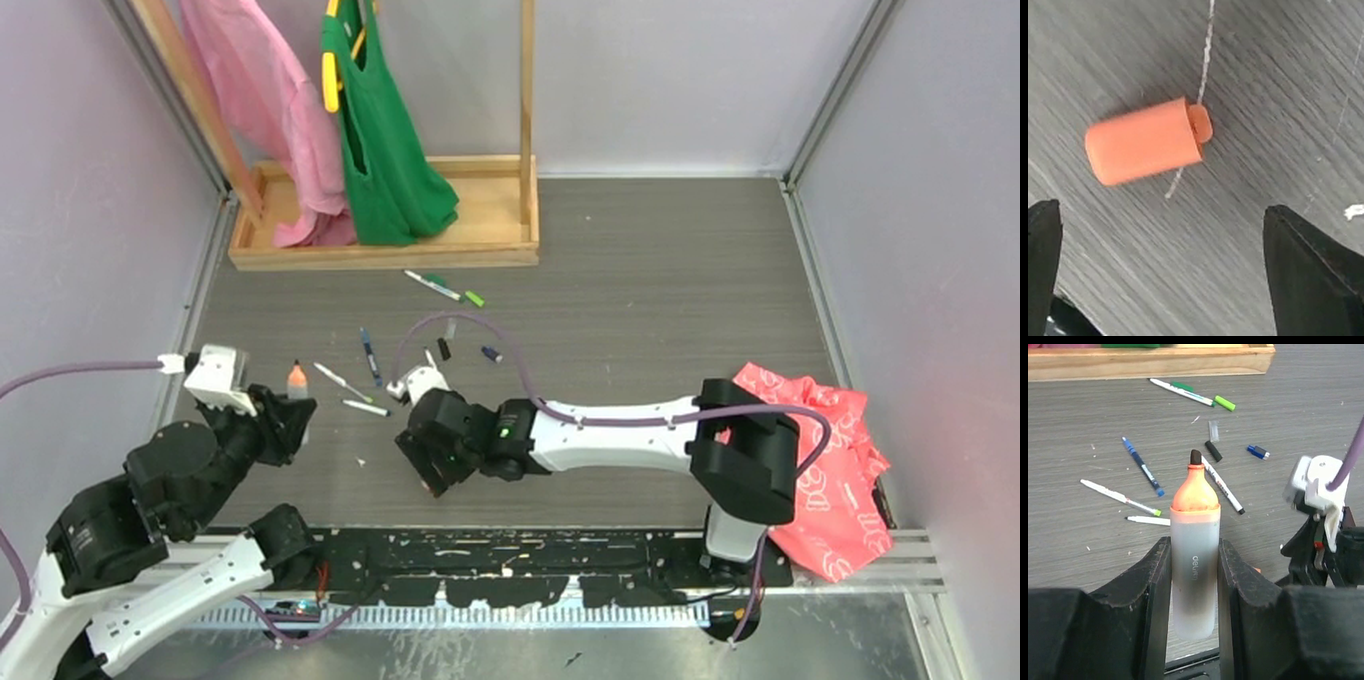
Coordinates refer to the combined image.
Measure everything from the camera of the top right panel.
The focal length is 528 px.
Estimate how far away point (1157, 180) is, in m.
0.207
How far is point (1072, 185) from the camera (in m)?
0.213
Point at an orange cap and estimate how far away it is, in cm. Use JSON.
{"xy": [1146, 143], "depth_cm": 18.6}
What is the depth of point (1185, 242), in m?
0.211
